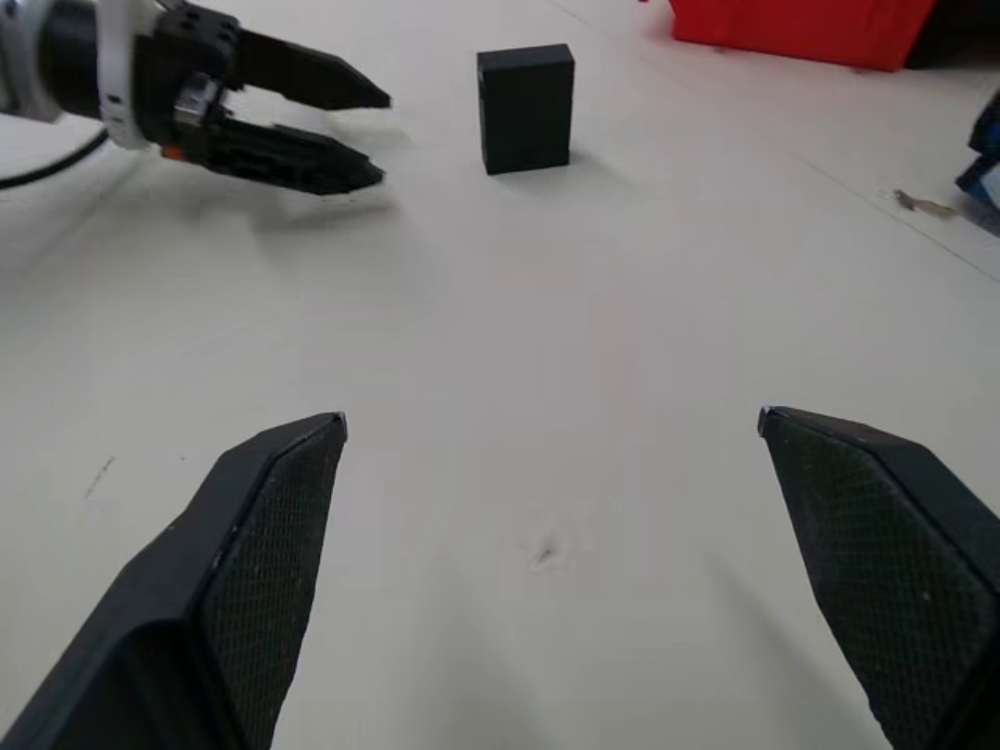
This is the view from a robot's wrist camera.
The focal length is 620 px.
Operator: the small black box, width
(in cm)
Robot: 4.5
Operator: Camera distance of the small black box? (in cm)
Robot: 28.6
